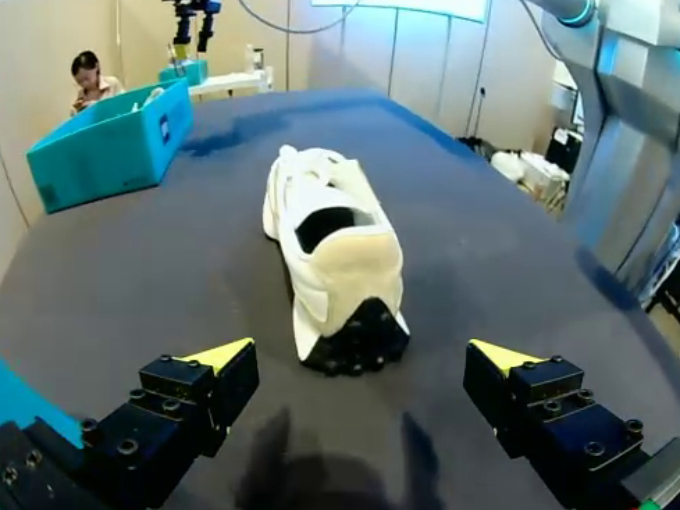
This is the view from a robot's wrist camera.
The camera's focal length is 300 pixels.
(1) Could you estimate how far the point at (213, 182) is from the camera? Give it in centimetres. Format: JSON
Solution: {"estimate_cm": 44.2}
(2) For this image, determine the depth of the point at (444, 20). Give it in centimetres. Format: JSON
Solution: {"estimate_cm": 161.4}
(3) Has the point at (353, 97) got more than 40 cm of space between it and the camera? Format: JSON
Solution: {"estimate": true}
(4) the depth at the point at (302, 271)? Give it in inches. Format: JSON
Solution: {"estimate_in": 7.3}
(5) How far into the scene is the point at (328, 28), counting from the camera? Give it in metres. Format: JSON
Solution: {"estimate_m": 1.714}
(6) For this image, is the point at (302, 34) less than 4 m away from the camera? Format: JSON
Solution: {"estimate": true}
